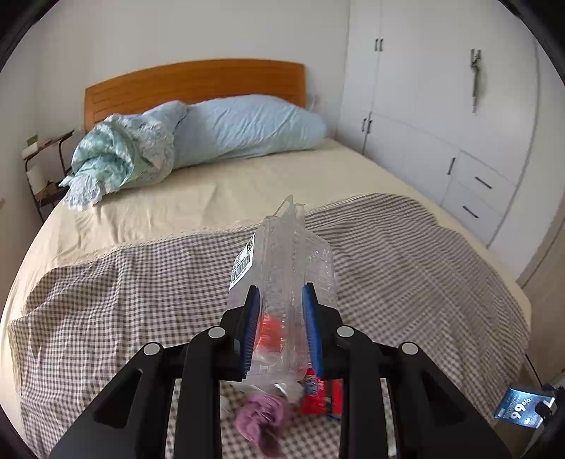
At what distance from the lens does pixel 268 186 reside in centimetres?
78.2

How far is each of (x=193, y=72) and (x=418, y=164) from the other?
167.1 cm

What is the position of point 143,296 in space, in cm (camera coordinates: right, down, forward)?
(-28.0, 12.1, 37.6)

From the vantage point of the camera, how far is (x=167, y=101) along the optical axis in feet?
3.659

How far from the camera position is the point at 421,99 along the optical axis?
0.982 metres

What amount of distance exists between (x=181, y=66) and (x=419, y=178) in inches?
71.49

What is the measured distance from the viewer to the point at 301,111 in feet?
3.347

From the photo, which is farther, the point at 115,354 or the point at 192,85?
the point at 192,85

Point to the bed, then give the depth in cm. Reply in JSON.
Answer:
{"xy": [116, 282], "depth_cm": 38.8}

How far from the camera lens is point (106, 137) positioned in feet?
1.774

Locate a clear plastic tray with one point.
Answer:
(282, 261)

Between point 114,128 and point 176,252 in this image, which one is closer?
point 176,252

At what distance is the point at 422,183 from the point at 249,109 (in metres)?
1.186

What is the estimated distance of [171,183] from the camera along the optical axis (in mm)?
782

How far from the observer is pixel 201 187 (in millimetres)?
762

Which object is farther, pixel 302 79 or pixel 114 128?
pixel 302 79

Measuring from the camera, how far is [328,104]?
1.697m

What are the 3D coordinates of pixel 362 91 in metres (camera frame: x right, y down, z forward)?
(0.705, -1.241, 1.443)
